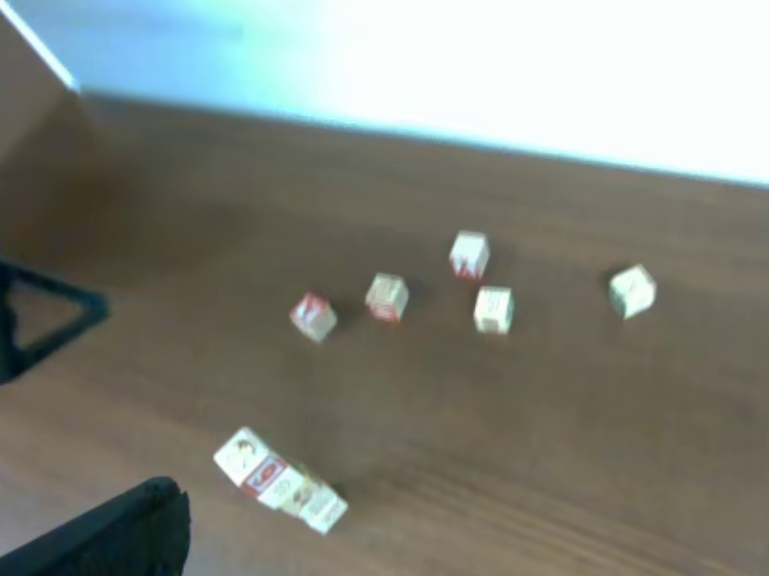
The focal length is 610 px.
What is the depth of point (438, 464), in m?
0.532
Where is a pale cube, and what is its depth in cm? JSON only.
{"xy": [635, 288], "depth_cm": 56.8}
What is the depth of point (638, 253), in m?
0.628
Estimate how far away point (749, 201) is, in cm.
64.6
